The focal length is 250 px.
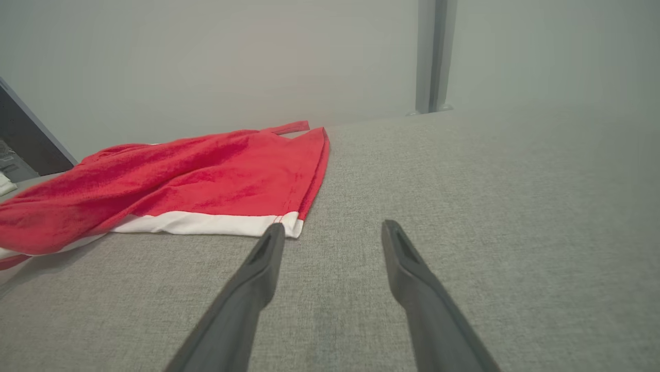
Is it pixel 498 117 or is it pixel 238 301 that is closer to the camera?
pixel 238 301

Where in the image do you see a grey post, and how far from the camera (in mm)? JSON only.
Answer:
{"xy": [433, 54], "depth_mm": 493}

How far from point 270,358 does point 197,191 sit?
16.0cm

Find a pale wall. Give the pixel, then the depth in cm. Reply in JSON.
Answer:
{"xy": [258, 57], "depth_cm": 50.7}

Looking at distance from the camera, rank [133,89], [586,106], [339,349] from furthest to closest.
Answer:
[133,89]
[586,106]
[339,349]

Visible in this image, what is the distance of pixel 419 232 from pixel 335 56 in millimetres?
461

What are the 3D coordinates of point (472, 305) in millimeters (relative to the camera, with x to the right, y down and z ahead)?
(71, 49, 127)

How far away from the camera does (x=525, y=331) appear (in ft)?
0.377

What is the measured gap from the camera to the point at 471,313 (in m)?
0.124

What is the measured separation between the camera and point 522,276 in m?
0.133

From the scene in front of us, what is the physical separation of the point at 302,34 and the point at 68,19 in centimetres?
45.8

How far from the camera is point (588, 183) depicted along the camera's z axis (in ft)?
0.571

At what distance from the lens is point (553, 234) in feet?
0.485

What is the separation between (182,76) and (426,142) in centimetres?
54.3

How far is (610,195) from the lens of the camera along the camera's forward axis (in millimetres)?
163

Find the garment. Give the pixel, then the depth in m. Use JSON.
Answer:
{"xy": [196, 191], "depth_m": 0.225}

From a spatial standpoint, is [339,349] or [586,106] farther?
[586,106]

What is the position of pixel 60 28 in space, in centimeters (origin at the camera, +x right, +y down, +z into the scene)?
(-53.6, -35.8, 47.5)

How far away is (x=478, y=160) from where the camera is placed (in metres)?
0.211

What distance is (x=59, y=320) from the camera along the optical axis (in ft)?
0.524
